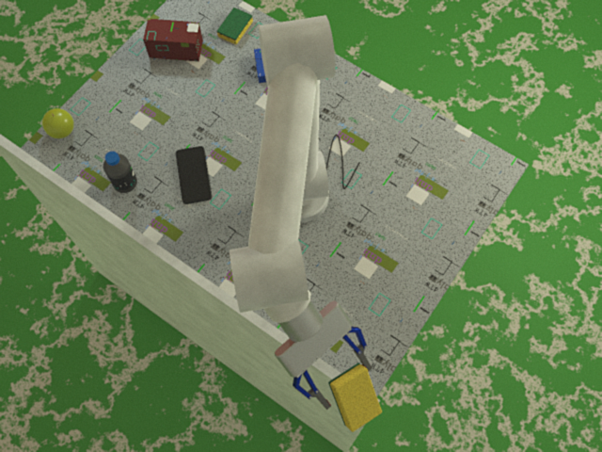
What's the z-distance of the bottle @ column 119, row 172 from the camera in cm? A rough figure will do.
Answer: That's 155 cm.
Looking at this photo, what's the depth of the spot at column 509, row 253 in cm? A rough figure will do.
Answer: 246 cm or so.
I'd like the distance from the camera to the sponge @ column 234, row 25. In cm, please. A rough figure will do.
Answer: Close to 180 cm.
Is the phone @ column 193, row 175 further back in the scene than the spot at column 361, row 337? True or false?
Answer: true
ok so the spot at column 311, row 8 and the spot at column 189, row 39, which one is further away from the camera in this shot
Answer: The spot at column 311, row 8 is more distant.
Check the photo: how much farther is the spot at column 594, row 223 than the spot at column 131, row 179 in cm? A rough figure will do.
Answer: Something like 91 cm.
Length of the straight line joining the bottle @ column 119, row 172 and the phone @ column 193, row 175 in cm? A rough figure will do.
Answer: I get 18 cm.
